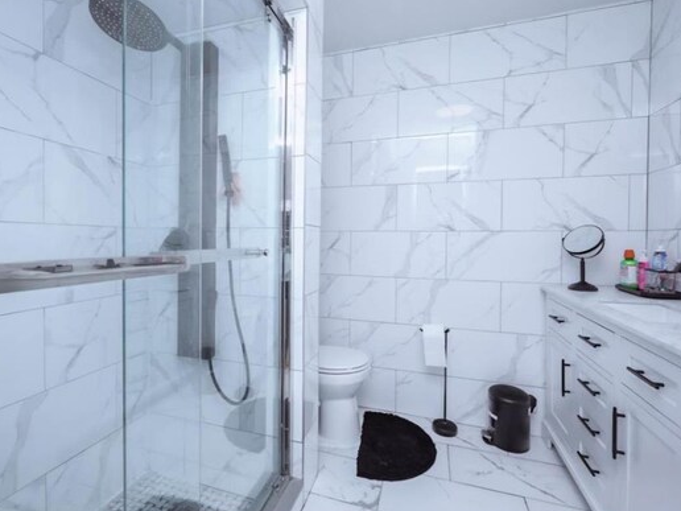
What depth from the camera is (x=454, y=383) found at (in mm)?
2104

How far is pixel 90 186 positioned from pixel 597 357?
1936 mm

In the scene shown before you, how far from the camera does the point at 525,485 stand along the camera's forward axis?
0.50 m

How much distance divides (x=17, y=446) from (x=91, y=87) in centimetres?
134

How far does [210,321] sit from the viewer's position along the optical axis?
1120 mm

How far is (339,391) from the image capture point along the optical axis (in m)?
1.75

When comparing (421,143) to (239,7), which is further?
(421,143)

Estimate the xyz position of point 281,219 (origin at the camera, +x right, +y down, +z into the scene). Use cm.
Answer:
(-23, -14, 140)

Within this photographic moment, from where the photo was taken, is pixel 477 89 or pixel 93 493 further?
pixel 477 89

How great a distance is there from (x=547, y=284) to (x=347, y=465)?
1364 mm

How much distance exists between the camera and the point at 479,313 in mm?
2071

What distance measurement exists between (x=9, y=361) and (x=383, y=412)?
1.75 m

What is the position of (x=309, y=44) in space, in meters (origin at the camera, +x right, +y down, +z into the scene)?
(-0.13, -0.82, 1.41)

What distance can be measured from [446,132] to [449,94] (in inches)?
8.2

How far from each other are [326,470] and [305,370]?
355 millimetres

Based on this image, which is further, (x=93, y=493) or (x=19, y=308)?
(x=19, y=308)

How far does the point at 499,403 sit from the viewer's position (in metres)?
1.80

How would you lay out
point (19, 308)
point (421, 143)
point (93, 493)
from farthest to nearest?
point (421, 143) > point (19, 308) > point (93, 493)

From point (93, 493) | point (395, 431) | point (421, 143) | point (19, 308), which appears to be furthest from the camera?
point (421, 143)

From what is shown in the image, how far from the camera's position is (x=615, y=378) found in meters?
1.11

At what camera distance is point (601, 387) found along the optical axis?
124 cm

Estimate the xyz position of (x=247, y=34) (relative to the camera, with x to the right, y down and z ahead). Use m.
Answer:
(-0.33, -0.78, 1.27)

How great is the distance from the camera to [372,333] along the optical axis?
2218 millimetres
